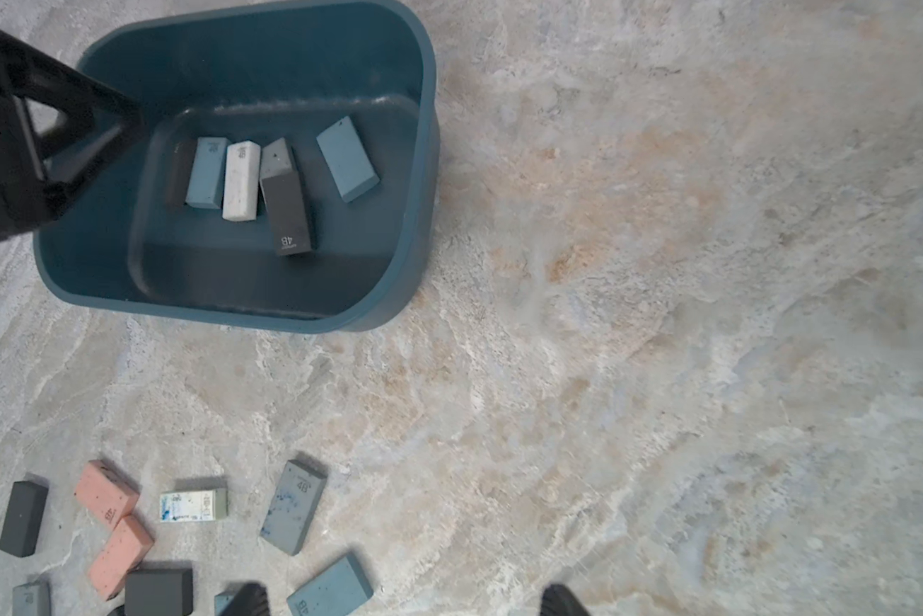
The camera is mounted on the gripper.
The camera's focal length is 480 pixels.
Q: Suppose you trimmed away the left half of the picture. Would most of the dark eraser located at (30, 494) remain?
a: yes
b: no
A: b
Q: After a horizontal mirror of the image, is the dark eraser located at (30, 494) found to the left or right of the blue-stained eraser located at (336, 592)?
a: right
b: left
A: a
Q: Suppose the picture is rotated 180 degrees. Which side of the gripper would the white eraser located at (242, 155) then be on, left or right?
a: right
b: left
A: a
